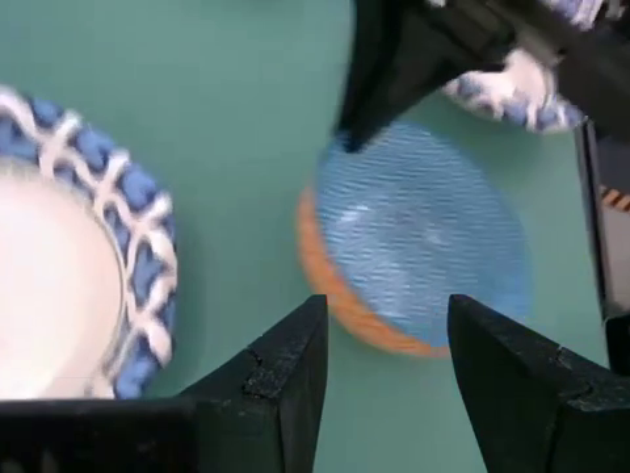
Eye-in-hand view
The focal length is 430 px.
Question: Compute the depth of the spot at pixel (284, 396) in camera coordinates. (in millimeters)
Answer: 61 mm

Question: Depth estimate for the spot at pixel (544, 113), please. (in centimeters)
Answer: 33.4 cm

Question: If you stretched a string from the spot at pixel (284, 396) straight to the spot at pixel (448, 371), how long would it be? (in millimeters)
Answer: 229 mm

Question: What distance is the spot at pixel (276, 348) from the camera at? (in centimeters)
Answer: 7.5 cm

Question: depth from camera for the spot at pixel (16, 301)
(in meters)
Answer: 0.207 m

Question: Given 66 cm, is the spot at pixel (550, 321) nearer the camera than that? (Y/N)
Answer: Y

